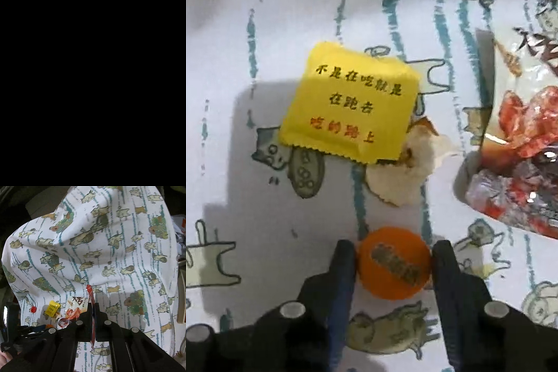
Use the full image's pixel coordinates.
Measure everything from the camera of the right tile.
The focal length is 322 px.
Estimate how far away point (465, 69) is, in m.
0.17
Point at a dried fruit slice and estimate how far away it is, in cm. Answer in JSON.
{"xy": [401, 174], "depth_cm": 15.0}
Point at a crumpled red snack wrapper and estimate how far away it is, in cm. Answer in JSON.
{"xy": [532, 149], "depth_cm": 15.6}
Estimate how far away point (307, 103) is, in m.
0.15
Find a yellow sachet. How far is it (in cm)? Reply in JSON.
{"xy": [352, 109], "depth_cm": 14.7}
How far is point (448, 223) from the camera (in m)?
0.15
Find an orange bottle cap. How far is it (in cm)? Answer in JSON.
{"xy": [393, 262], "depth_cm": 12.5}
